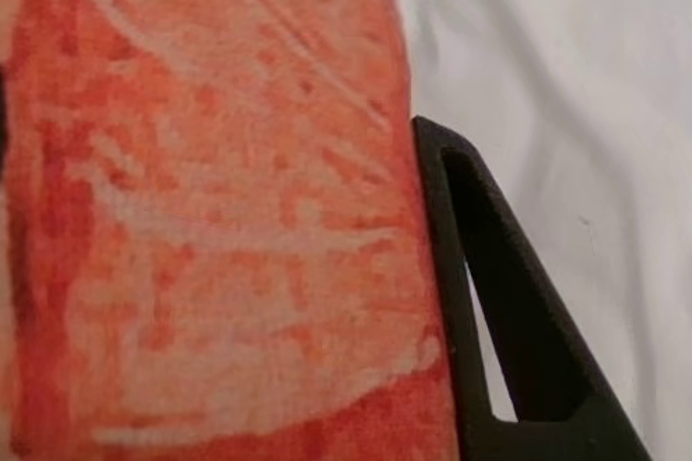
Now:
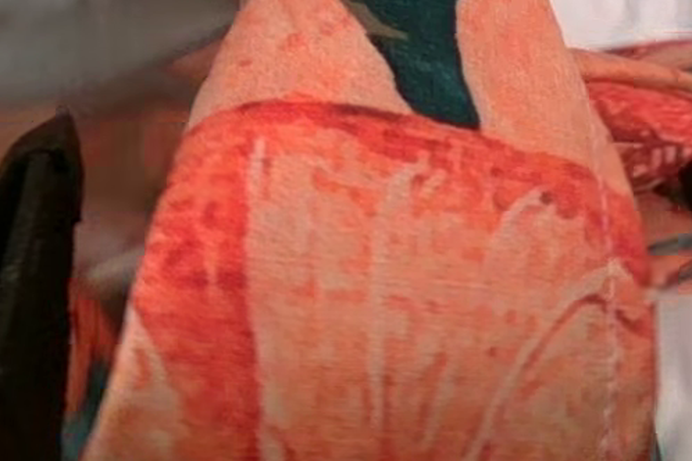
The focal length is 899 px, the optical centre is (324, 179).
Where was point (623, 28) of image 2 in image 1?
out of view
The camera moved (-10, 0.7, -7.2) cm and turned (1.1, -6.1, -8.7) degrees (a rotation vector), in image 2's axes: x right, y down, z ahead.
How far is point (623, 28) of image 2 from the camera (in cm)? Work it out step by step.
In image 1: out of view, so can't triangulate
Estimated depth ≈ 39.6 cm
